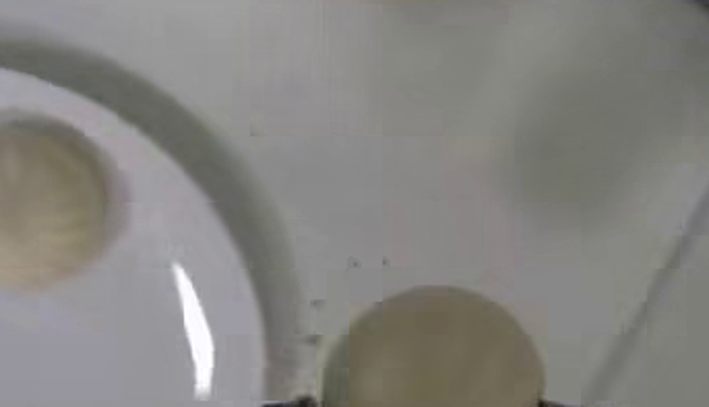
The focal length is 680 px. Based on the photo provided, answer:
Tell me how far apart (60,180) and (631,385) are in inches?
17.39

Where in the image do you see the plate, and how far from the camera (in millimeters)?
[236,263], 443 millimeters

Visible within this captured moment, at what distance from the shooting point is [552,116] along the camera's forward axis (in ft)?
1.591

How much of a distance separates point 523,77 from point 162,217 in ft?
0.858

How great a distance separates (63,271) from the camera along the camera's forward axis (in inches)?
16.30

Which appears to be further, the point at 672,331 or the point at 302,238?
the point at 672,331

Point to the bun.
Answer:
(430,374)

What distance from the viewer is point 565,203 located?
0.495 meters

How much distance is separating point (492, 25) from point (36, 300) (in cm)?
34.3

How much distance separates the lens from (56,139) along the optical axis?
0.394 m

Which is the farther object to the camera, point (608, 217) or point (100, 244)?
point (608, 217)

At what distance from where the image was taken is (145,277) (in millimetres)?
417

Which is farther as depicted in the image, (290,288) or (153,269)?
(290,288)

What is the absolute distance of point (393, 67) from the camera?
0.454m

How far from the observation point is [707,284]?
0.531 meters

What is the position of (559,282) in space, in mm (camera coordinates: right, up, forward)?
(155, -60, 501)

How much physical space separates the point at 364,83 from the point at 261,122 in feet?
0.237

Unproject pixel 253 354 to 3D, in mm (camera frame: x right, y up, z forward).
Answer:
(-67, -102, 452)

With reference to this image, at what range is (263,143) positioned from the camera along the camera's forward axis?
44.0 cm
